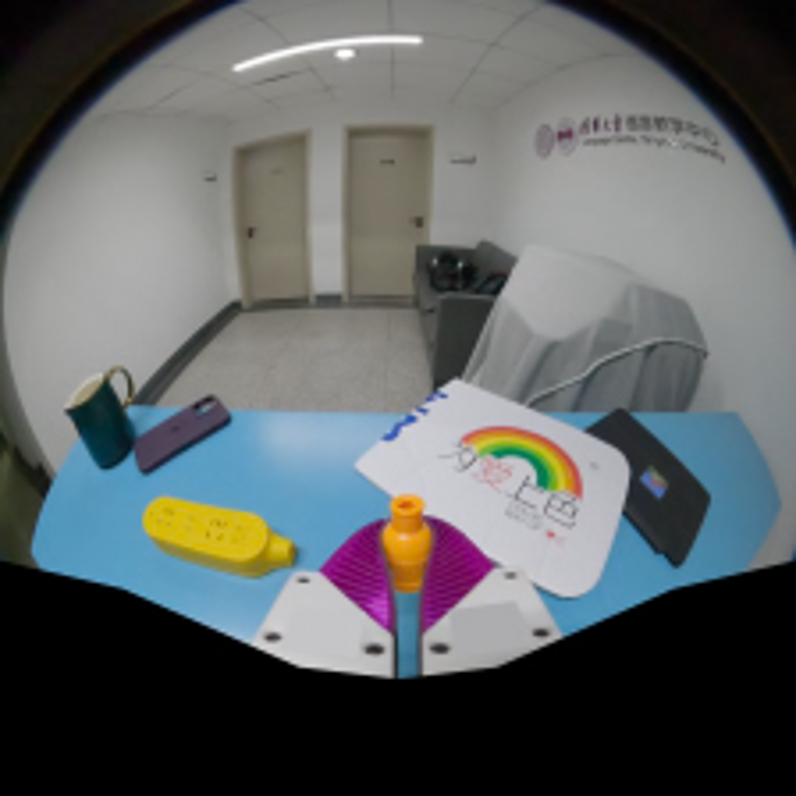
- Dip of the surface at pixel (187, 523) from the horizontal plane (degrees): 2
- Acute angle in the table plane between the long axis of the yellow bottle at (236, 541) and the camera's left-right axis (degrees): 2
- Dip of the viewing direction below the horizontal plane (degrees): 37
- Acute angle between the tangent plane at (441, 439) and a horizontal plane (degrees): 2
